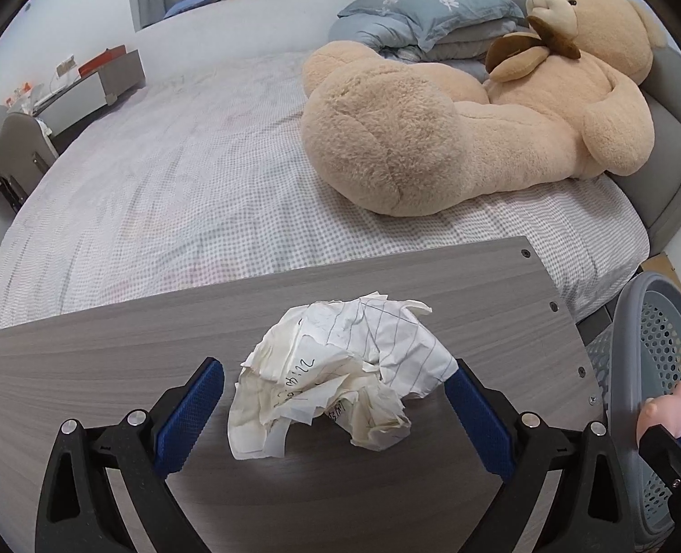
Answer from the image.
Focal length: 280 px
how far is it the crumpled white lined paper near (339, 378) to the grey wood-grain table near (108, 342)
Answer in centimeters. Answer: 15.8 centimeters
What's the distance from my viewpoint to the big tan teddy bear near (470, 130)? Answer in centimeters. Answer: 27.3 centimeters
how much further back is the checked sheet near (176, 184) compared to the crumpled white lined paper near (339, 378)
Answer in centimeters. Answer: 28.8 centimeters
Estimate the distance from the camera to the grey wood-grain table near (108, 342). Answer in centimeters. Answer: 13.2 centimeters
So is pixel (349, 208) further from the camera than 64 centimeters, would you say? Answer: no
